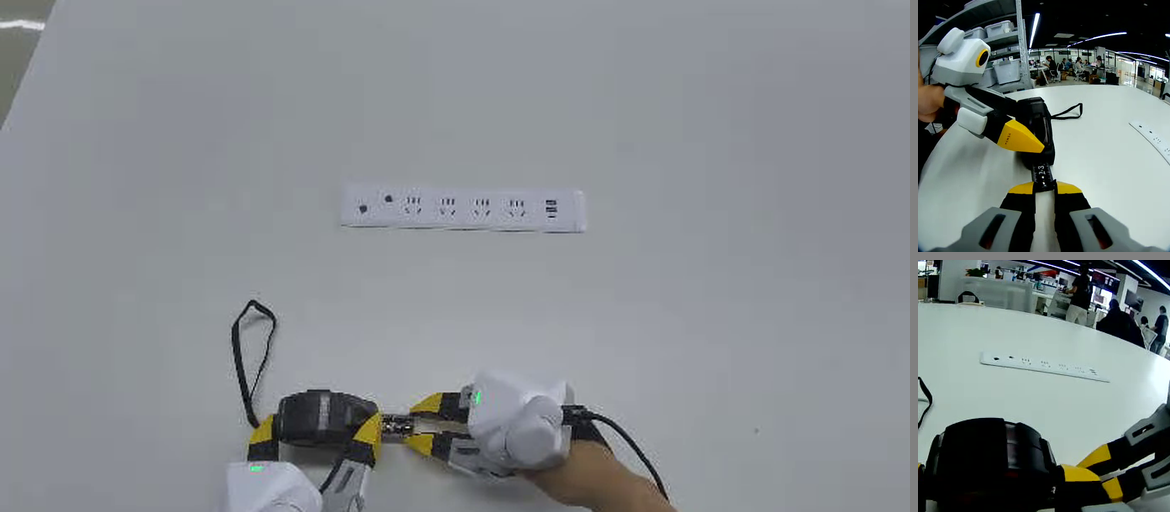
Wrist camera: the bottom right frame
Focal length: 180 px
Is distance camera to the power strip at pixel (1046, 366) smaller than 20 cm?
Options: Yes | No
No
